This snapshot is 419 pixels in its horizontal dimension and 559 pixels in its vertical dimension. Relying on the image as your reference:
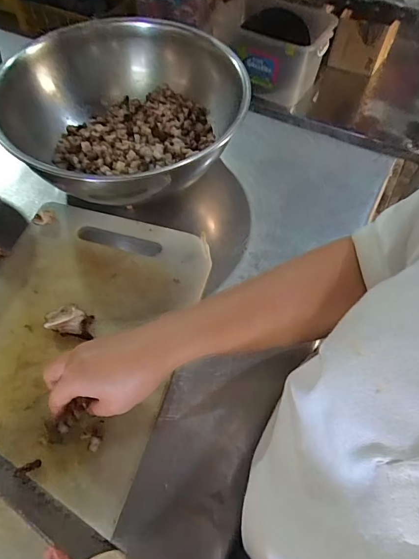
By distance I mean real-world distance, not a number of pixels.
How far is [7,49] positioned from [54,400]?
692 mm

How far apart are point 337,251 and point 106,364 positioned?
0.743ft

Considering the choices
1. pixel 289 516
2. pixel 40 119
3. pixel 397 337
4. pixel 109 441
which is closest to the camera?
pixel 397 337

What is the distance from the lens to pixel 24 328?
0.425 meters

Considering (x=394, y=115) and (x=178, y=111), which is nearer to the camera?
(x=178, y=111)

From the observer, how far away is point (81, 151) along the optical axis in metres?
0.532

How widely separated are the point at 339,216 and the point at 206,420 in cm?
32.6

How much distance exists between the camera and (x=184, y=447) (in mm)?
368

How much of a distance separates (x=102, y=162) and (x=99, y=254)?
126 mm

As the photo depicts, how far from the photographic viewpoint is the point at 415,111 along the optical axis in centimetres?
185.4

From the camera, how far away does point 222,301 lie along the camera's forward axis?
34.6cm

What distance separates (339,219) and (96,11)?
1.383m

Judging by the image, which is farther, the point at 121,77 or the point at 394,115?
the point at 394,115

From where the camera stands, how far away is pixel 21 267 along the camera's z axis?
1.538ft

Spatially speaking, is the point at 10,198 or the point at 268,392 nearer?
the point at 268,392

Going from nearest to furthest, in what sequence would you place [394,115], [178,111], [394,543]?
[394,543]
[178,111]
[394,115]

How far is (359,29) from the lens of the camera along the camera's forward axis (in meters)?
1.397

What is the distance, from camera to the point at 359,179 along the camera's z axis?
22.92 inches

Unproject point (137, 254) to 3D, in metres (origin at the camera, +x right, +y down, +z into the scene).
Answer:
(-0.091, -0.030, 0.489)

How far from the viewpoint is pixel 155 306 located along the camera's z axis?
1.444ft

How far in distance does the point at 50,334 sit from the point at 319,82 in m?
1.410

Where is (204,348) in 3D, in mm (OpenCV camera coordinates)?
(-4, 59, 328)

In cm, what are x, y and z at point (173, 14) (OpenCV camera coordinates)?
(-12.3, -89.8, 136.7)
